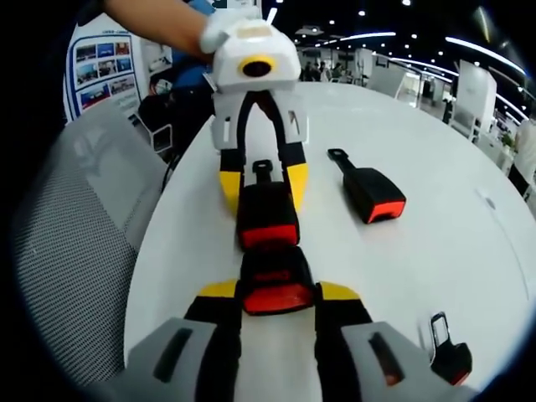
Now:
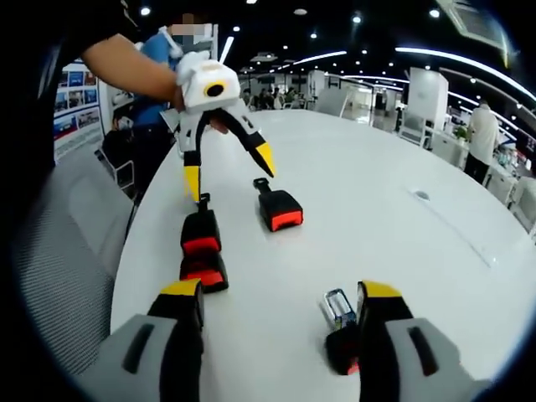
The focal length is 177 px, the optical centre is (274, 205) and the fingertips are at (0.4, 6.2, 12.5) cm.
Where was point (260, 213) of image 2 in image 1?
[346, 194]
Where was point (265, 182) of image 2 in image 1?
[344, 155]
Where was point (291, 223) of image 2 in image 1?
[389, 214]
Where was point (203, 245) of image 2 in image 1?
[278, 236]
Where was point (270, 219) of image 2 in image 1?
[371, 206]
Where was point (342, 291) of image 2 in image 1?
[444, 315]
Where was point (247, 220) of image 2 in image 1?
[328, 202]
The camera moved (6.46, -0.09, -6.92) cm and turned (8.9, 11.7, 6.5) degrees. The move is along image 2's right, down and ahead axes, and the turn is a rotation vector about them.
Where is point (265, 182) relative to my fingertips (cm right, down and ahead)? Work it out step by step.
Match in image 1: (344, 155)
Lens distortion: too large to triangulate
Depth by eye ~ 34.6 cm
Right of the camera = (x - centre x) * depth / focal length = (265 - 274) * 34.6 / 177 = -1.8 cm
Down from the camera = (y - centre y) * depth / focal length = (182 - 205) * 34.6 / 177 = -4.5 cm
Offset = (right, down, depth) - fingertips = (-1.8, -4.5, 34.6) - (0.4, 6.2, 12.5) = (-2.2, -10.7, 22.1) cm
Is that point where the fingertips would close? no
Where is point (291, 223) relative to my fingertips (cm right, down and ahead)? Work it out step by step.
Match in image 1: (389, 214)
Lens distortion: too large to triangulate
Depth by eye ~ 24.4 cm
Right of the camera = (x - centre x) * depth / focal length = (291 - 274) * 24.4 / 177 = 2.3 cm
Down from the camera = (y - centre y) * depth / focal length = (223 - 205) * 24.4 / 177 = 2.5 cm
Offset = (right, down, depth) - fingertips = (2.3, 2.5, 24.4) - (0.4, 6.2, 12.5) = (1.9, -3.7, 11.9) cm
Is that point where the fingertips would close? no
